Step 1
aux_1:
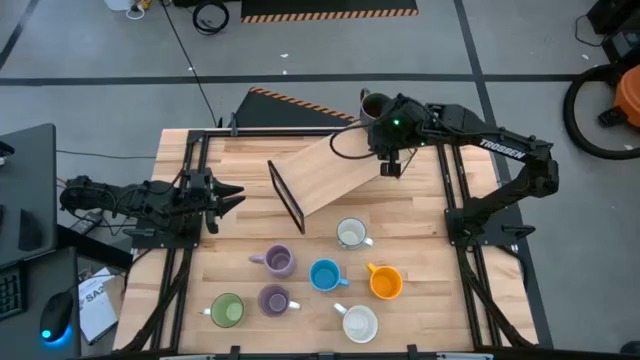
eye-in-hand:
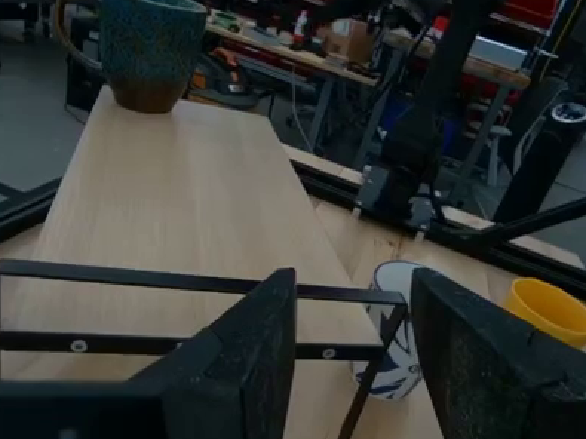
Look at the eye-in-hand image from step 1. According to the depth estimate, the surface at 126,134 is 44 cm from the camera.
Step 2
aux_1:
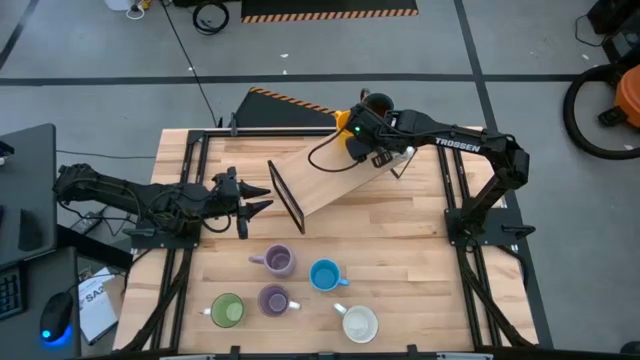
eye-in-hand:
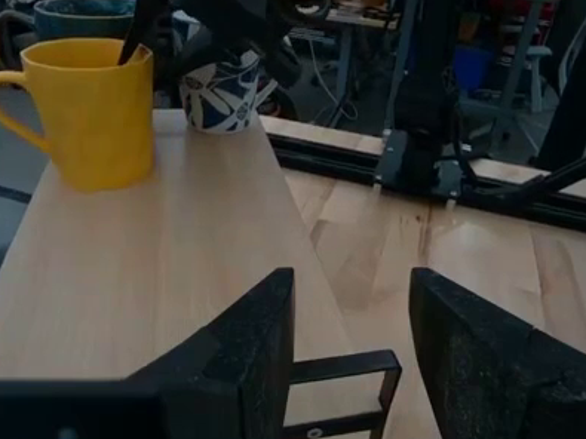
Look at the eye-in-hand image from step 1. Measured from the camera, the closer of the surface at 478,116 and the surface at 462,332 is the surface at 462,332.
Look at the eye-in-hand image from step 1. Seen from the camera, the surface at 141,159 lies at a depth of 40 cm.
